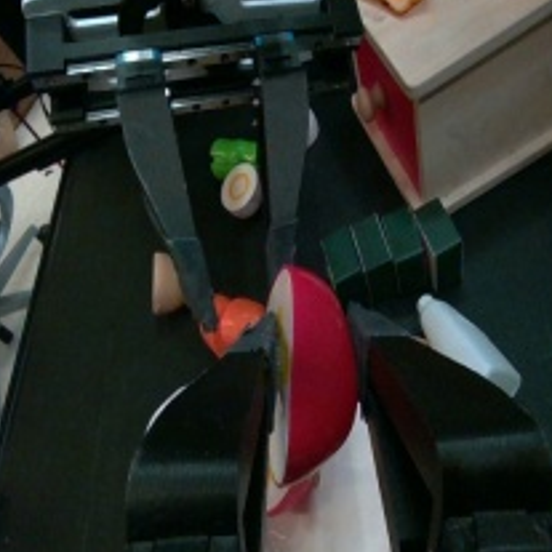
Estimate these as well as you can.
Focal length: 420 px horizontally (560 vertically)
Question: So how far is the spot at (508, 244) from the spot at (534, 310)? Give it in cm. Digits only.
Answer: 4.3

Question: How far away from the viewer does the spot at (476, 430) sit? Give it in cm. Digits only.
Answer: 7.4

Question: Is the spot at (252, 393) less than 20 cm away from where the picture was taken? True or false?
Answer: true

